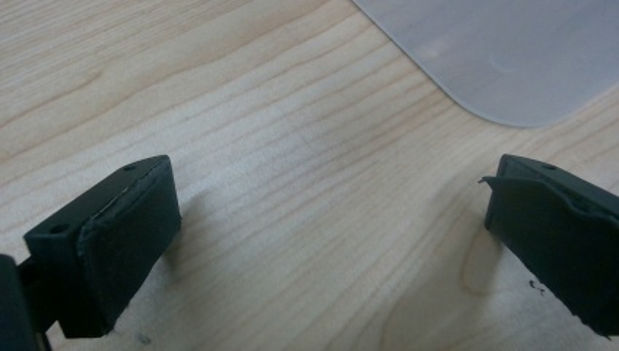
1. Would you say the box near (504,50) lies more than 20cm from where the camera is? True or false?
false
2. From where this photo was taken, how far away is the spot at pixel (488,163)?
Roughly 10.5cm from the viewpoint.
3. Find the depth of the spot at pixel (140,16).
Its depth is about 12.7cm.
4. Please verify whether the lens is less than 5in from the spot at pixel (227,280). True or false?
true
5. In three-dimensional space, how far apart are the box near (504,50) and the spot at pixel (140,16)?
~14.5cm
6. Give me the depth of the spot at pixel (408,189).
Roughly 10.1cm from the viewpoint.
